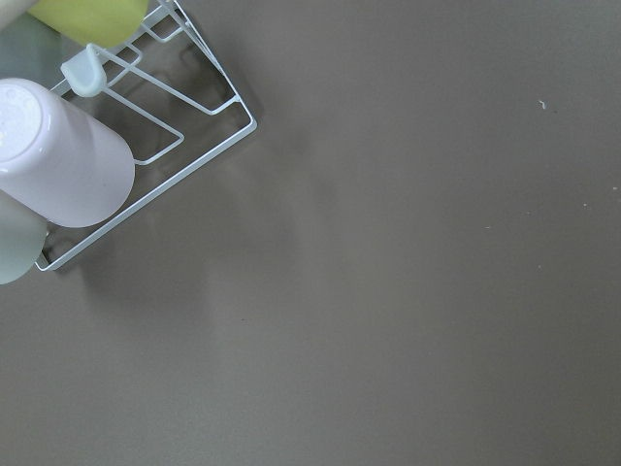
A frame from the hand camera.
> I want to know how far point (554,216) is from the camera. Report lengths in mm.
It's 353 millimeters away.
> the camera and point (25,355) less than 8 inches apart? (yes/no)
No
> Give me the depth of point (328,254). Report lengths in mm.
It's 374 millimeters away.
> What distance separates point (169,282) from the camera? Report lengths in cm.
Depth: 39.1 centimeters.
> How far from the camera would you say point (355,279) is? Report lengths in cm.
Roughly 37.1 centimeters from the viewpoint.
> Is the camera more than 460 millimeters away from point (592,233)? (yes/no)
No
